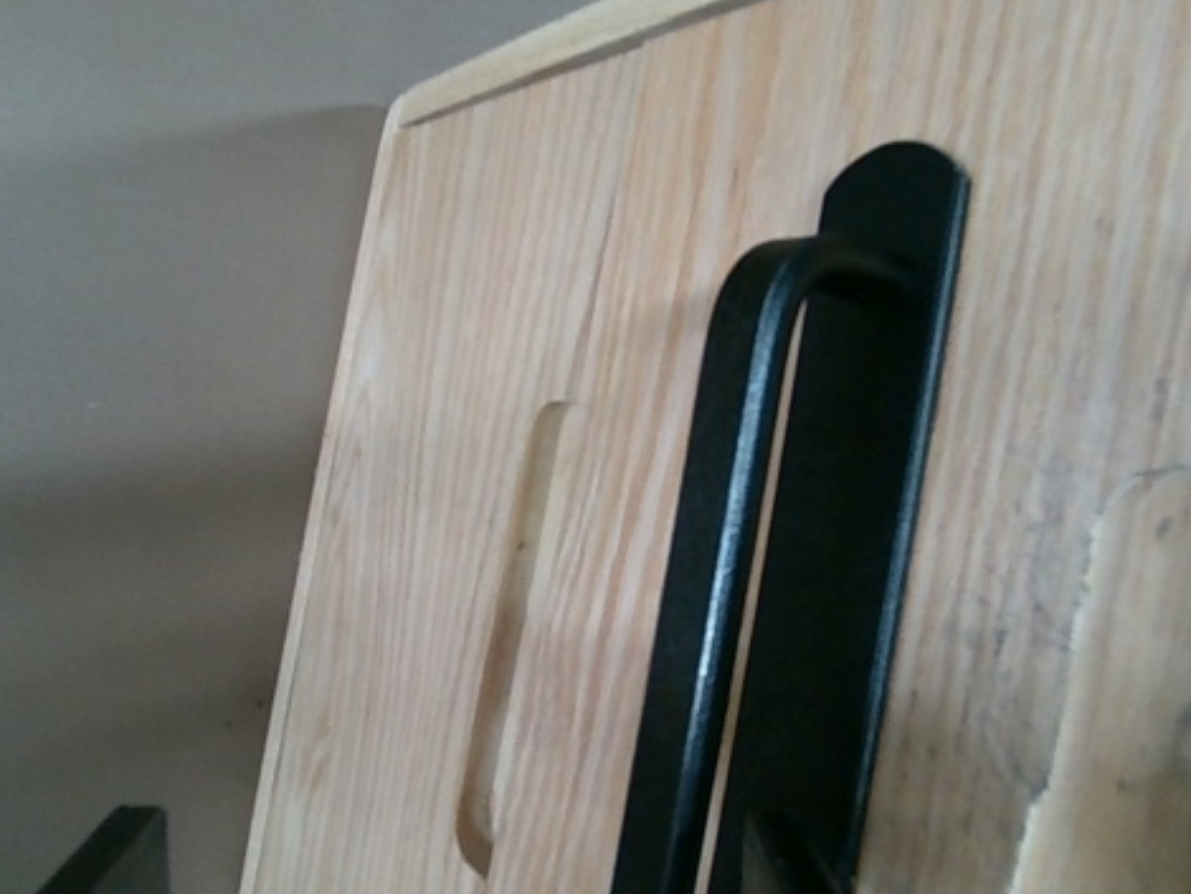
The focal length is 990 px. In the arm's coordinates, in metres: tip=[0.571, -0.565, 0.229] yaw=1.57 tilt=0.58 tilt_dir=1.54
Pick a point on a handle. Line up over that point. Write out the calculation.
Handle: pixel (718, 604)
Spot straight below the gripper: (127, 506)
Gap right in the image ~ 0.031 m
Gap up in the image ~ 0.032 m (measured in the arm's xy plane; from this camera angle, the point appears below the landing spot)
Image right, in the arm's axes = (cos(yaw), sin(yaw)) = (cos(1.57), sin(1.57)) = (0.001, 1.000)
Image up, in the arm's axes = (-sin(yaw), cos(yaw)) = (-1.000, 0.001)
Move = gap right * image right + gap up * image up = 0.031 * (0.001, 1.000) + 0.032 * (-1.000, 0.001) = (-0.032, 0.031) m
New position = tip + move = (0.571, -0.565) + (-0.032, 0.031) = (0.539, -0.534) m
Distance to move = sqrt((-0.032)**2 + 0.031**2) = 0.045 m
Lined up before the move (within 0.02 m)? 0.045 >= 0.02, so no
